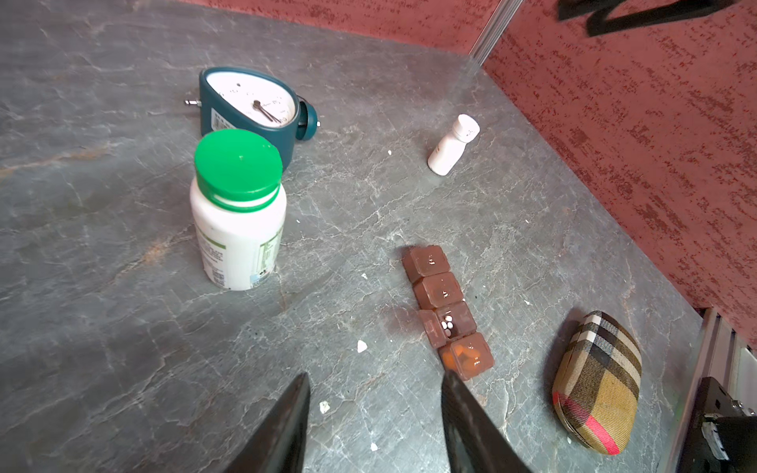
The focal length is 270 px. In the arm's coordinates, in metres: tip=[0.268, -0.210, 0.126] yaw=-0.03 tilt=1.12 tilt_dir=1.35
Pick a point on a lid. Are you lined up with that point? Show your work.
Lid: pixel (237, 161)
Spot straight below the gripper: (310, 414)
Offset right in the picture ≈ -0.068 m
Offset up in the picture ≈ 0.090 m
Picture right, in the arm's axes = (cos(yaw), sin(yaw)) = (cos(-0.03), sin(-0.03)) = (1.000, -0.030)
Picture up, in the arm's axes = (-sin(yaw), cos(yaw)) = (0.030, 1.000)
Move = offset right × picture right + offset up × picture up = -0.068 × (1.000, -0.030) + 0.090 × (0.030, 1.000) = (-0.065, 0.092) m
New position = tip + move = (0.268, -0.210) + (-0.065, 0.092) = (0.203, -0.118) m
Length of the move = √((-0.065)² + 0.092²) = 0.113 m
Lined up (within 0.02 m)? 0.113 ≥ 0.02, so no
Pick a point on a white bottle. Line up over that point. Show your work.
White bottle: pixel (450, 148)
Spot straight below the gripper: (310, 414)
Offset right in the picture ≈ 0.141 m
Offset up in the picture ≈ 0.274 m
Picture right, in the arm's axes = (cos(yaw), sin(yaw)) = (cos(-0.03), sin(-0.03)) = (1.000, -0.030)
Picture up, in the arm's axes = (-sin(yaw), cos(yaw)) = (0.030, 1.000)
Move = offset right × picture right + offset up × picture up = 0.141 × (1.000, -0.030) + 0.274 × (0.030, 1.000) = (0.149, 0.270) m
New position = tip + move = (0.268, -0.210) + (0.149, 0.270) = (0.417, 0.060) m
Length of the move = √(0.149² + 0.270²) = 0.308 m
Lined up before the move (within 0.02 m)? 0.308 ≥ 0.02, so no
